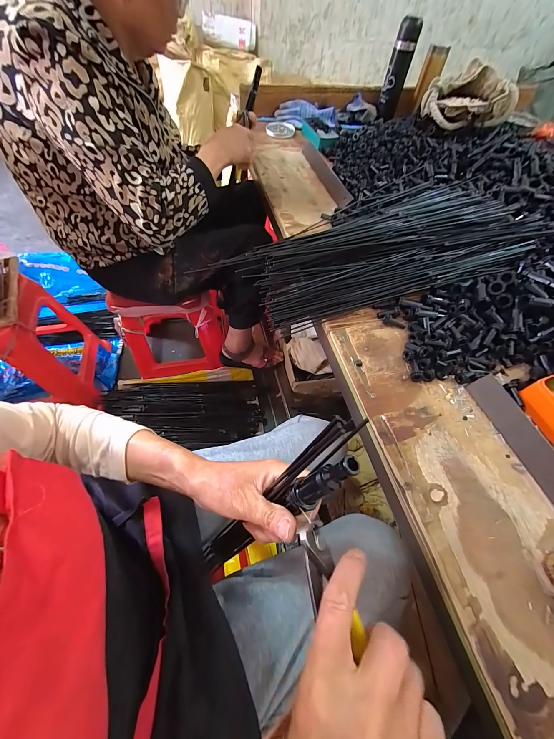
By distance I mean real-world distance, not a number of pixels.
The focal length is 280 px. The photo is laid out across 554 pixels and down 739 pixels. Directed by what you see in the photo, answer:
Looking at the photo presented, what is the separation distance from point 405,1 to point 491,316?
101.28 inches

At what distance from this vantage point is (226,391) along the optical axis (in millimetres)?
1173

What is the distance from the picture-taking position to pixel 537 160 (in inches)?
28.09

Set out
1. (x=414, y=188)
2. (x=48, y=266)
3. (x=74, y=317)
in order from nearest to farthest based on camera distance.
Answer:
(x=414, y=188) → (x=74, y=317) → (x=48, y=266)

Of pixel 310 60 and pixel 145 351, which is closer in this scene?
pixel 145 351

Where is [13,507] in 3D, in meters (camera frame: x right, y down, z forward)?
(-0.169, 0.089, 0.180)

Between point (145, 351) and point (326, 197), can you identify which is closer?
point (326, 197)

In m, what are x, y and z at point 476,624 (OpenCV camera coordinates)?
(0.201, 0.257, 0.283)

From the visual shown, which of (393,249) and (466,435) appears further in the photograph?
(393,249)

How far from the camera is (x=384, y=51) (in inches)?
73.80

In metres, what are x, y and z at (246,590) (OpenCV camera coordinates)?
(-0.042, 0.308, 0.389)

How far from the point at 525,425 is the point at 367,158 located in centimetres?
74.2

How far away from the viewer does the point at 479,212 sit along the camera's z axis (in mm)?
585

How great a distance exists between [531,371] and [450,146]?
28.27 inches

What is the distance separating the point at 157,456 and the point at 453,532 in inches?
13.82

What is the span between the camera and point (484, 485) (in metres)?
0.36

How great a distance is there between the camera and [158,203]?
1.656 ft

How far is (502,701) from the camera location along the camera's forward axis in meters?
0.25

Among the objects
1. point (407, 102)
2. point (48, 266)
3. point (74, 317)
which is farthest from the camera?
point (48, 266)

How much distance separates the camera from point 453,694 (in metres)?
0.69

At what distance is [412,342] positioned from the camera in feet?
1.51

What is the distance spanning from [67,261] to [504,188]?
1799mm

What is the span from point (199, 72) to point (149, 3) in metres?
1.33
